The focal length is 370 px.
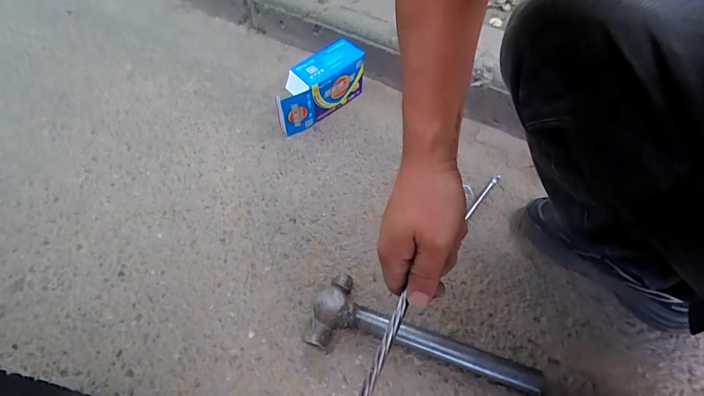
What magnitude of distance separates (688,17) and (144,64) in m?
0.980

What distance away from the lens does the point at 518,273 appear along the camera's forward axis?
57.8 cm

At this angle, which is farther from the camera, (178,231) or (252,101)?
(252,101)

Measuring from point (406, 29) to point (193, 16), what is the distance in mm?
897

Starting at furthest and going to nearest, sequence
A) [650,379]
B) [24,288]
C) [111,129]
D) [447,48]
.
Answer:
1. [111,129]
2. [24,288]
3. [650,379]
4. [447,48]

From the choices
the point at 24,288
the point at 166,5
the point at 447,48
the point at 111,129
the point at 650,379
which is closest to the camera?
the point at 447,48

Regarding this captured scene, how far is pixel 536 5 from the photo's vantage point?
0.307 metres

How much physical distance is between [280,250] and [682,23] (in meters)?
0.544

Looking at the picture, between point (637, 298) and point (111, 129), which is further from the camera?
point (111, 129)

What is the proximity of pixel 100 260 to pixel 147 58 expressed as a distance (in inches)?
20.99

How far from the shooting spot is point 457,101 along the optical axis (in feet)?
0.914

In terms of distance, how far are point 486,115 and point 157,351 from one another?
0.676 m

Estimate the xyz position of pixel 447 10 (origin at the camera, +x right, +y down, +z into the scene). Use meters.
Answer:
(0.069, -0.136, 0.264)

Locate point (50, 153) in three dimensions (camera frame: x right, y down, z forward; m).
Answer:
(-0.588, -0.086, 0.714)

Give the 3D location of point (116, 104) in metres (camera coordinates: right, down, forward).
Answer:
(-0.508, -0.201, 0.789)

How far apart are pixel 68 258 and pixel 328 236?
428mm

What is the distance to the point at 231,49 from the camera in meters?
0.855

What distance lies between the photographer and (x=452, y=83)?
0.907 ft

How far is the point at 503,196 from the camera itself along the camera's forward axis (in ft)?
2.154

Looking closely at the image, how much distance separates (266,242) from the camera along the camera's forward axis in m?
0.618

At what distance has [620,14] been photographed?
11.20 inches

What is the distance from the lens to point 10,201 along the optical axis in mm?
656

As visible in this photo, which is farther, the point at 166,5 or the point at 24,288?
the point at 166,5
